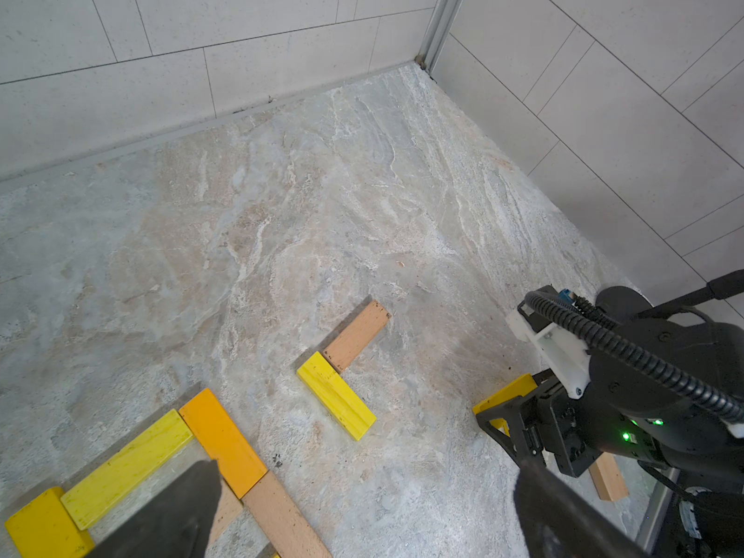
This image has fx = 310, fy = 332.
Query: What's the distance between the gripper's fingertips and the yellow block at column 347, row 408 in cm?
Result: 22.7 cm.
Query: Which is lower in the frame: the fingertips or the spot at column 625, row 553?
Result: The spot at column 625, row 553.
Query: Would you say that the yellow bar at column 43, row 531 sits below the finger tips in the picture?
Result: Yes.
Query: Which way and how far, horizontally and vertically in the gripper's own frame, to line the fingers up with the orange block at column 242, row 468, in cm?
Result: 10.6 cm left, 15.7 cm down.
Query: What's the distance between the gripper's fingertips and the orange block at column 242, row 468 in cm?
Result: 22.0 cm.
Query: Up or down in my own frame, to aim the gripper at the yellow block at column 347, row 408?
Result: Down.
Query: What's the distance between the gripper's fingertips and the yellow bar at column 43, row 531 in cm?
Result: 28.7 cm.
